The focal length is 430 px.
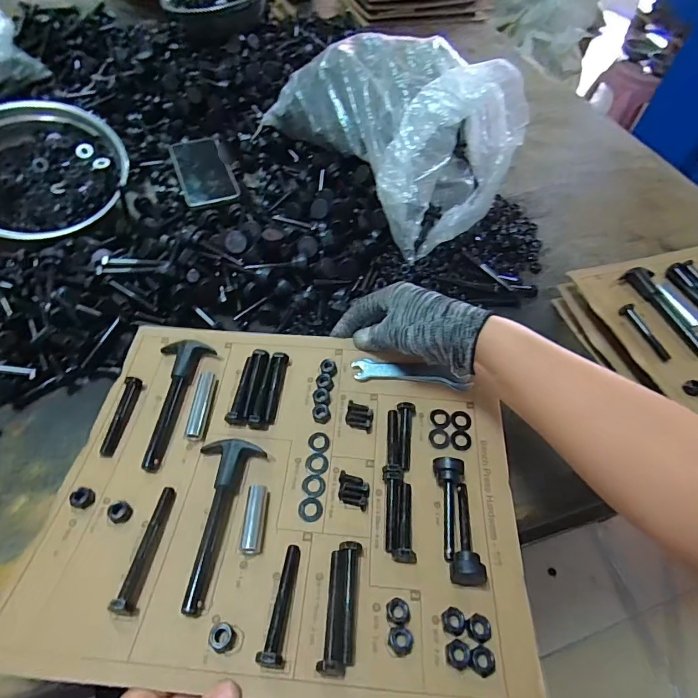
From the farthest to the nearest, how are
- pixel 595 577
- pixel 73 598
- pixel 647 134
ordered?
pixel 647 134
pixel 595 577
pixel 73 598

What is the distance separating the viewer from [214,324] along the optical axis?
0.515 meters

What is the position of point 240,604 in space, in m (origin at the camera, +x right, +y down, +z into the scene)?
(-0.078, 0.184, 0.307)

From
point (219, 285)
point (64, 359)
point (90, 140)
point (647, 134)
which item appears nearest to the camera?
point (64, 359)

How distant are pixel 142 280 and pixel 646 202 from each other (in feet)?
2.729

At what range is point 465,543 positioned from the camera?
0.329m

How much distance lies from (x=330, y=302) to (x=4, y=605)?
397mm

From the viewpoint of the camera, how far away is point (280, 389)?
0.419 meters

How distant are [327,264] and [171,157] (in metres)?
0.346

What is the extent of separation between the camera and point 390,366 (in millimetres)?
428

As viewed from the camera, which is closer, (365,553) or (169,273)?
(365,553)

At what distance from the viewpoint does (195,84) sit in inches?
29.91

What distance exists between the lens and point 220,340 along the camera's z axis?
0.449 meters

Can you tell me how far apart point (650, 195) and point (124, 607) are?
0.942 meters

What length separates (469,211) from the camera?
1.916ft

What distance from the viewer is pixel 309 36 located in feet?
2.749

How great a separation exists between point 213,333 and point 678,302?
544 mm

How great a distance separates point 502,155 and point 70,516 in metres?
0.624

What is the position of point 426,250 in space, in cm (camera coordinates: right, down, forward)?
(10.7, -13.7, 59.1)

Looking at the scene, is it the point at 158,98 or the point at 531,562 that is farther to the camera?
the point at 531,562

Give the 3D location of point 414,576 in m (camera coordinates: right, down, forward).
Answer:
(0.050, 0.174, 0.326)

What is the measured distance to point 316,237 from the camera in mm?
554

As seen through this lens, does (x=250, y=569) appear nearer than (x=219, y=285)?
Yes
